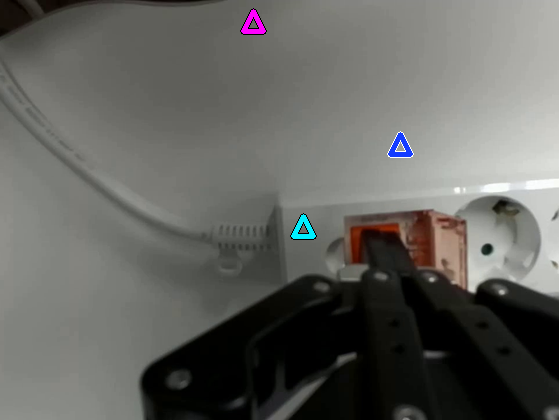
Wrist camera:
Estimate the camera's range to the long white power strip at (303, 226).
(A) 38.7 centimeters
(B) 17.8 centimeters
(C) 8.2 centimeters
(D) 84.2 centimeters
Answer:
B
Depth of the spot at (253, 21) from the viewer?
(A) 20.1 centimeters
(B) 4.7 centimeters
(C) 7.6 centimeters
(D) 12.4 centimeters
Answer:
A
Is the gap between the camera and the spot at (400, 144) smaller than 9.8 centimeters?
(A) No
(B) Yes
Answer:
A
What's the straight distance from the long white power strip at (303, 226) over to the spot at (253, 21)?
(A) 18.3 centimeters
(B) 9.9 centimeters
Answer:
B
